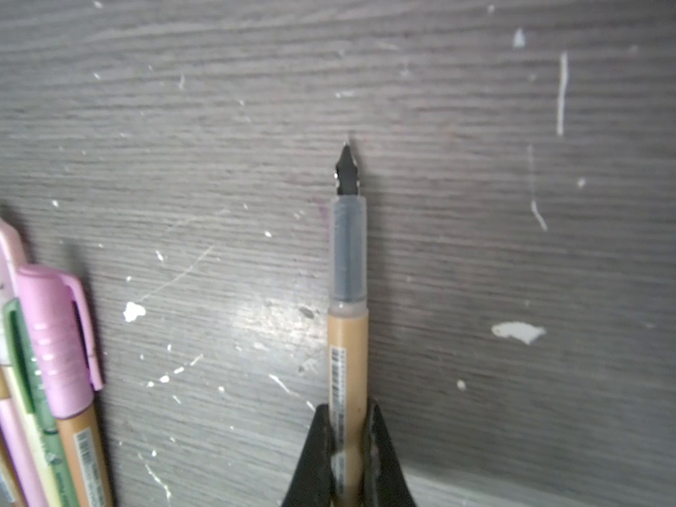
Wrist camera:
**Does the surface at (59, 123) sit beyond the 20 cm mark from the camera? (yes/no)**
no

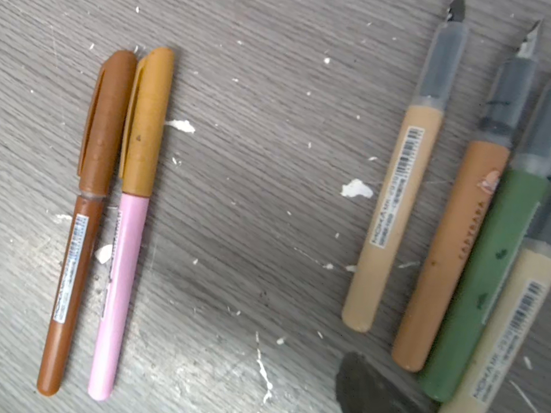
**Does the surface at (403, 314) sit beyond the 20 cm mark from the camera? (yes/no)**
no

